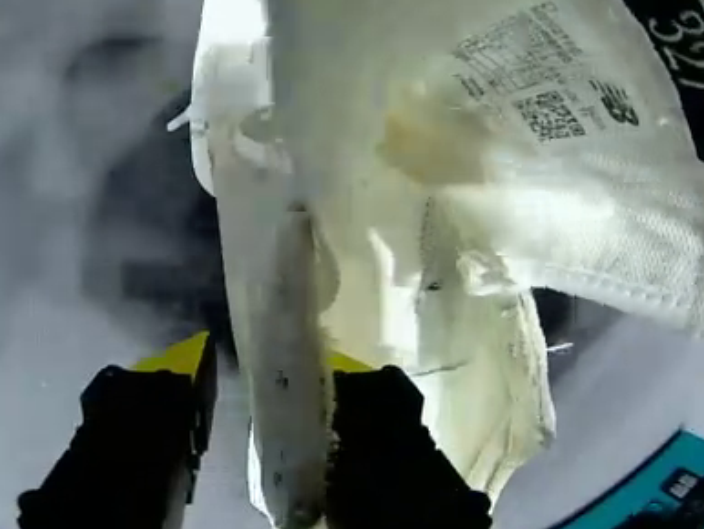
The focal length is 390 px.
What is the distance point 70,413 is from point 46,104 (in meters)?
0.156

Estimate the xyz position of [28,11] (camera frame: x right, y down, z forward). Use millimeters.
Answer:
(-159, -123, 110)

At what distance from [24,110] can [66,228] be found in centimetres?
6.4

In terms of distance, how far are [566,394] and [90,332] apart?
287 millimetres

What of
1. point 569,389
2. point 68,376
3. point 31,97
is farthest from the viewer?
point 569,389

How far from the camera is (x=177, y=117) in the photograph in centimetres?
14.2

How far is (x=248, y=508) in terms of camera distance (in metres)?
0.180

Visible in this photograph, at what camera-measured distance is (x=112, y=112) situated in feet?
0.443

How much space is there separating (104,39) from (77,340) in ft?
0.474

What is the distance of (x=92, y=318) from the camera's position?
14.6cm

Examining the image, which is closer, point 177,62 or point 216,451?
point 177,62

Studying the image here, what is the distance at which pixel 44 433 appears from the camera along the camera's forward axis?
145 millimetres

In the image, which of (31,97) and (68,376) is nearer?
(31,97)

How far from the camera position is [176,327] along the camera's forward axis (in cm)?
15.7

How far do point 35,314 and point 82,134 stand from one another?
0.091 metres

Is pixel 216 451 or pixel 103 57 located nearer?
pixel 103 57

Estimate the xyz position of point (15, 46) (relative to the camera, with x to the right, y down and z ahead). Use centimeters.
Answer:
(-16.3, -10.3, 11.2)

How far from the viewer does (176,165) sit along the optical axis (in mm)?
147

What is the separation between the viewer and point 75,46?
124 mm

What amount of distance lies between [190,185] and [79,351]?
9.7 cm

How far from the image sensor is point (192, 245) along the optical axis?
0.154 metres

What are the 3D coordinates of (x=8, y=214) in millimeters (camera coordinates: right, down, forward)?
(-159, -16, 127)

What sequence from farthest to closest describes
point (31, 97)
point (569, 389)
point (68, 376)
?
1. point (569, 389)
2. point (68, 376)
3. point (31, 97)
